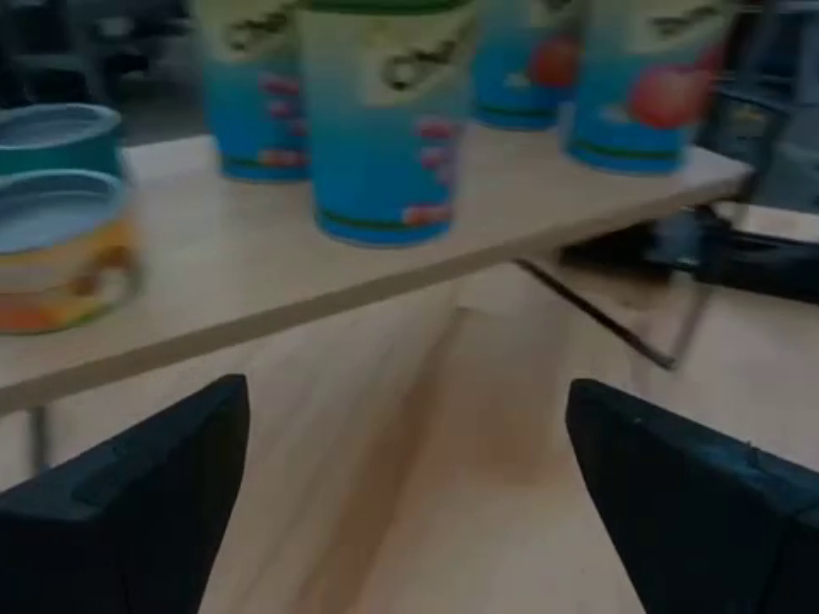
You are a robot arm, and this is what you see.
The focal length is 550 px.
horizontal and vertical end effector correction for the teal can near (43, 137) (cm; use signs: + is right and up)	(-16.9, +4.5)
TCP advance needed to reach the round can near (34, 236) (cm)	9.1
the round can near (34, 236) horizontal side vs hand	left
jaw tips to the teal can near (43, 137) forward along the approach axis (cm)	18.1
Up/down (gripper camera) from the tool axis to the round can near (34, 236)	up
